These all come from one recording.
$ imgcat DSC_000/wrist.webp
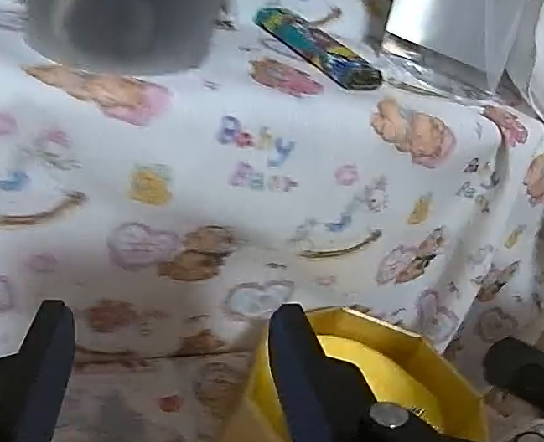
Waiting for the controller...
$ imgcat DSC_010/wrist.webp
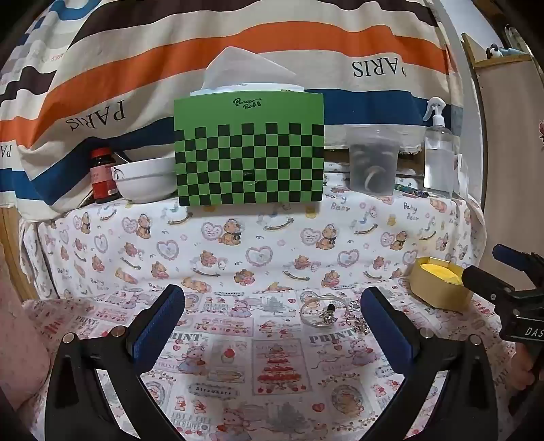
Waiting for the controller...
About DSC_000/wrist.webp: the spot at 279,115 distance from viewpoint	18.4 centimetres
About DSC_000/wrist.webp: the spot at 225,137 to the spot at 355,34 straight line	14.8 centimetres
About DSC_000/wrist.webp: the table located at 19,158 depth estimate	15.5 centimetres
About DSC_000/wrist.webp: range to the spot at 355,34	28.3 centimetres
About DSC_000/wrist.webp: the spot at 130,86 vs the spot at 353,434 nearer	The spot at 353,434
